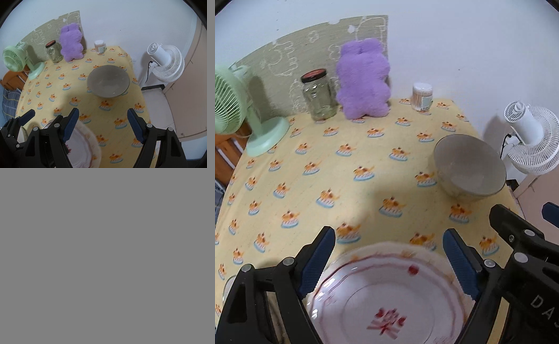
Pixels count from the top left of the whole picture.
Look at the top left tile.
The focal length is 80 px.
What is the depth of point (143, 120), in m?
0.080
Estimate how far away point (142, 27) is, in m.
0.360
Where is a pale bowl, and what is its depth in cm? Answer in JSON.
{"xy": [108, 81], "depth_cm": 27.1}
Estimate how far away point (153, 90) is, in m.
1.064
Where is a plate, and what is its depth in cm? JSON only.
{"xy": [84, 148], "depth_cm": 15.6}
